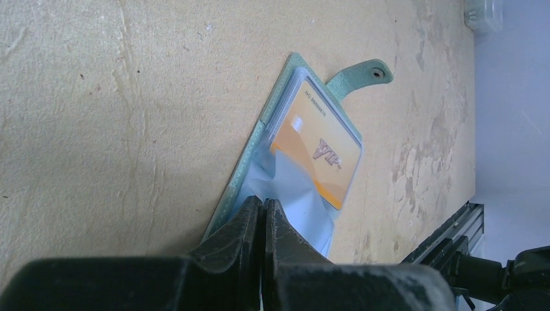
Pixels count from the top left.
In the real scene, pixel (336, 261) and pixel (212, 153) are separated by 14.9 centimetres, point to point.
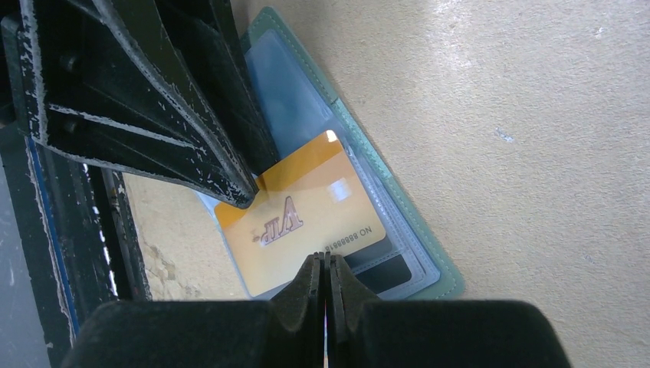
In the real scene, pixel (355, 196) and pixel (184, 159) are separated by 7.4 centimetres, point to point.
